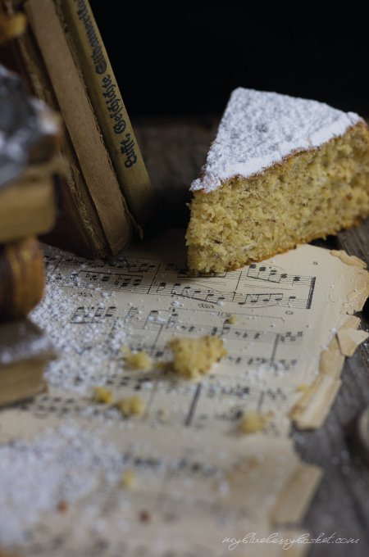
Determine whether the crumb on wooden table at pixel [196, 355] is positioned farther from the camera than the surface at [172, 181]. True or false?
False.

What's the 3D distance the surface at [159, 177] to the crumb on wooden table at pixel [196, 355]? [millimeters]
Looks like 202 mm.

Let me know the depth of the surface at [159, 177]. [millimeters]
550 mm.

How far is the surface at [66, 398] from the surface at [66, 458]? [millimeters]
Just about 33 mm.

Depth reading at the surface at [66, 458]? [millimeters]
The camera is 344 mm from the surface at [66, 458].

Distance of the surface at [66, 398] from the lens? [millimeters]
Looks like 368 mm.

